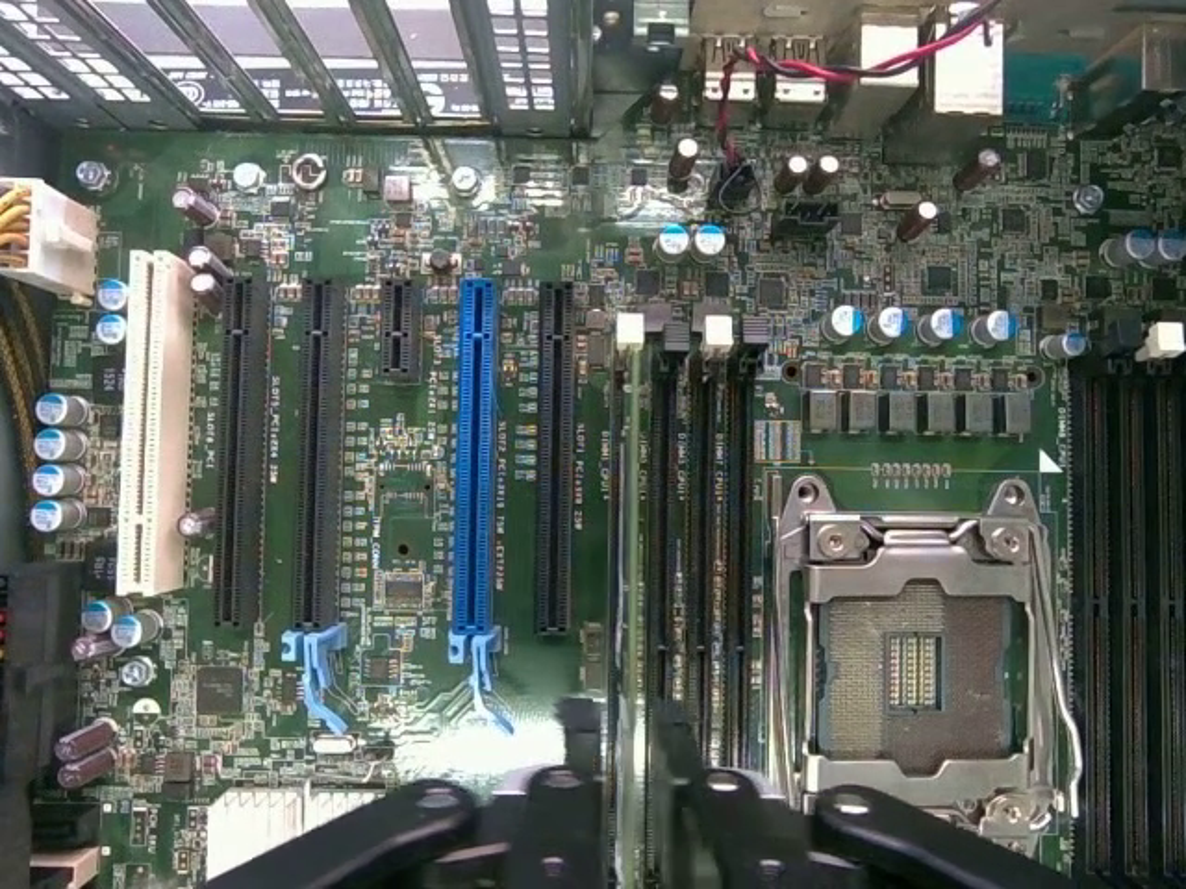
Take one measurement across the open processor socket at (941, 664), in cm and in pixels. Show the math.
Real size ≈ 7.7 cm
Edge pixels: (769, 661), (1058, 667)
Size in the image = √((1058 - 769)² + (667 - 661)²) = 289 px
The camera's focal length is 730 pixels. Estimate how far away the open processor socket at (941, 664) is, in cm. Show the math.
Depth = focal length × real size / size in the image = 730 × 7.7 / 289 = 19.4 cm
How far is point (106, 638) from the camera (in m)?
0.185
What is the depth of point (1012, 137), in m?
0.202
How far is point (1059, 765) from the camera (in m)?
0.191
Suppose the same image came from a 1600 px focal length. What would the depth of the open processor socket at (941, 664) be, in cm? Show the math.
Depth = focal length × real size / size in the image = 1600 × 7.7 / 289 = 42.6 cm
